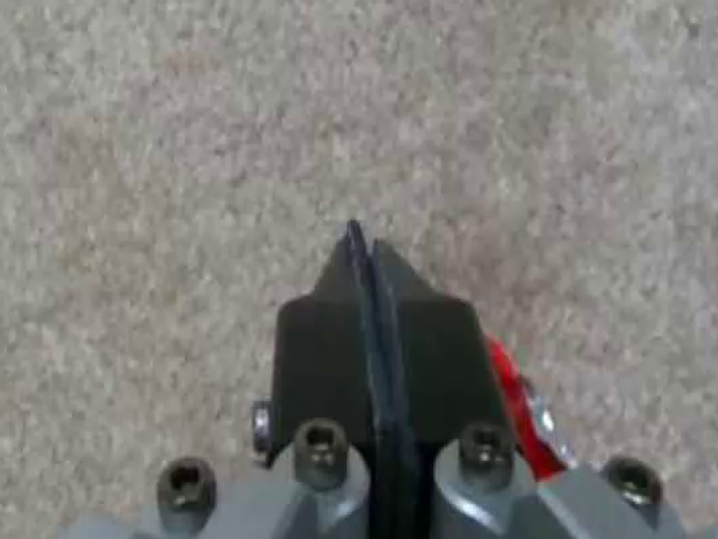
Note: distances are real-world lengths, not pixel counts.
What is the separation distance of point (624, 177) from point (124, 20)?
115mm

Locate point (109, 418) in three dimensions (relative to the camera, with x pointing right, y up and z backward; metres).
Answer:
(-0.050, -0.022, -0.127)

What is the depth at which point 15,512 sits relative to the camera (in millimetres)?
121

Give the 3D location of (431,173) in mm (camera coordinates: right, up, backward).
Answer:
(15, 15, -144)

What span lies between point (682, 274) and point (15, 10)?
156 millimetres

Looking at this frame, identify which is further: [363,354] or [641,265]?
[641,265]

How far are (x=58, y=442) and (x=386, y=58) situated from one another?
0.093 meters

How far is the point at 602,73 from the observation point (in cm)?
15.3

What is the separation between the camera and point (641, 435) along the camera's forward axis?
0.132 m

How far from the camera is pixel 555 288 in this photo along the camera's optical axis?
5.47 inches

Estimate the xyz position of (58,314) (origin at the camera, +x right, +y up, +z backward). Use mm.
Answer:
(-62, -7, -132)

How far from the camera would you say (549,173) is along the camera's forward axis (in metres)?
0.146

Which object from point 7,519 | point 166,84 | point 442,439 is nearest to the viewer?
point 442,439

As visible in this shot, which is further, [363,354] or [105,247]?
[105,247]

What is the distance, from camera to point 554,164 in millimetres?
147

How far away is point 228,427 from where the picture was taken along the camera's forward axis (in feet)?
0.418

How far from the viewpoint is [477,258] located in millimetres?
140

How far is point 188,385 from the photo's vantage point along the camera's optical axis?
12.9 cm

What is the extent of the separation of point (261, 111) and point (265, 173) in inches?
0.46

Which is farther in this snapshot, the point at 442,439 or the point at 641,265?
the point at 641,265

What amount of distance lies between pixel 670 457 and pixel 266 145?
0.312 ft

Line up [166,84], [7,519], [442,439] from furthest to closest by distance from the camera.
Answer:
[166,84] > [7,519] > [442,439]

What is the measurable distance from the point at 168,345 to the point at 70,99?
5.0cm
